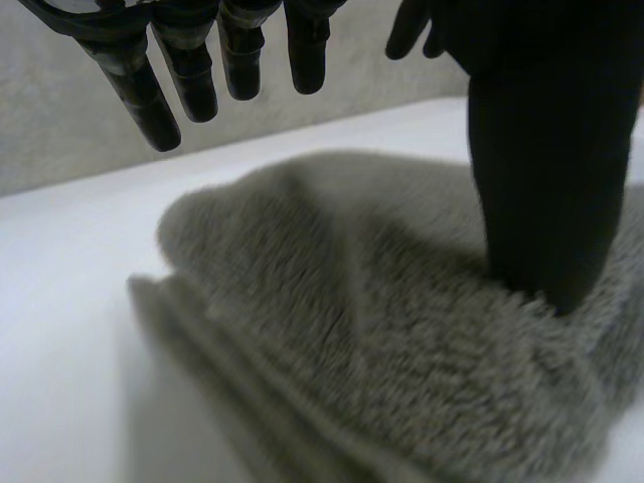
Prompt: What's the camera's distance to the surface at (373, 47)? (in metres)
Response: 0.781 metres.

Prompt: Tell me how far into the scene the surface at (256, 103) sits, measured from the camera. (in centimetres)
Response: 69.6 centimetres.

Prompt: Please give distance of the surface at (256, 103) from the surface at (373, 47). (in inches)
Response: 10.8 inches.

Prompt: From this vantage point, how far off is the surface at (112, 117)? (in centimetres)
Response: 59.2 centimetres.

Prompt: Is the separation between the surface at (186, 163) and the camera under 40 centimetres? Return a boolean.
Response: False

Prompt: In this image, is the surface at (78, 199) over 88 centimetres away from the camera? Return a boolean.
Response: False

